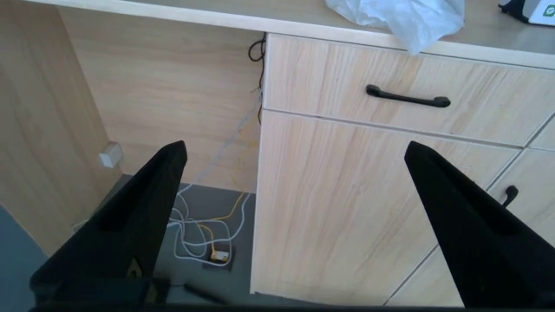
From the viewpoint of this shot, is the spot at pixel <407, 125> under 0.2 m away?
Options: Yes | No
No
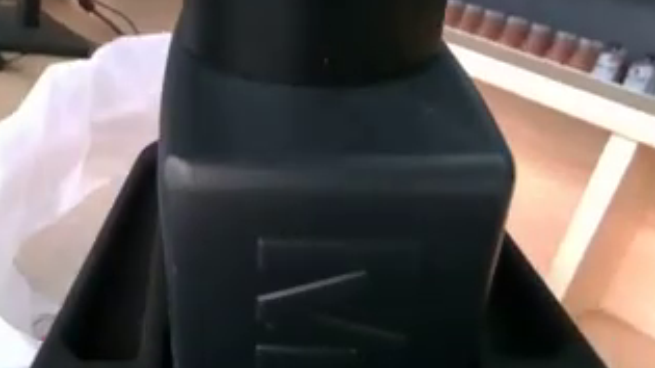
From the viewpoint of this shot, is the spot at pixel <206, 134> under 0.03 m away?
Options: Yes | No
No
